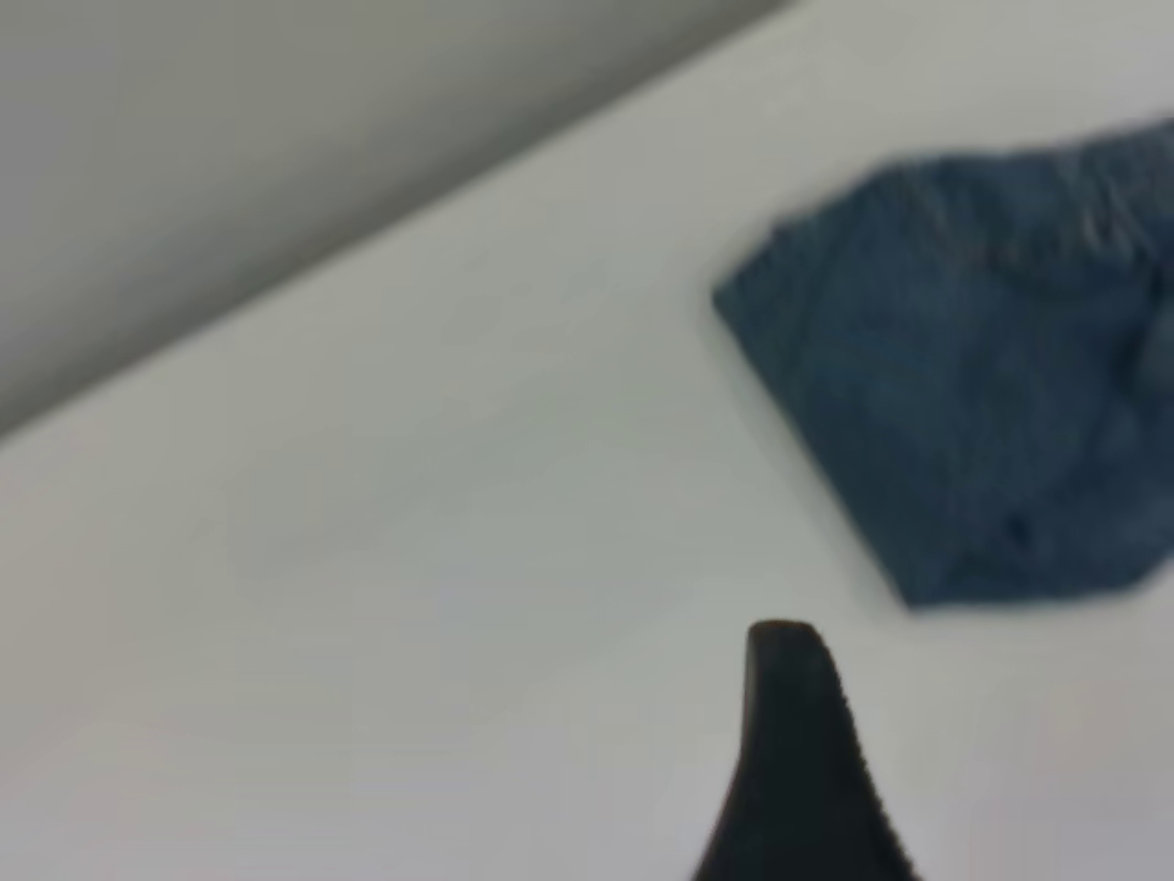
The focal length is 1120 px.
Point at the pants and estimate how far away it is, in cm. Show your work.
Pixel: (973, 424)
Edges: (935, 159), (1003, 602)
Size in pixels = √((1003 - 935)² + (602 - 159)²) = 448 px
Real size ≈ 24.9 cm
Depth = focal length × real size / size in pixels = 1120 × 24.9 / 448 = 62.2 cm
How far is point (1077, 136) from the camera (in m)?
0.649
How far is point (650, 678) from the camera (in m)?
0.576
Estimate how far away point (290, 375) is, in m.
0.675
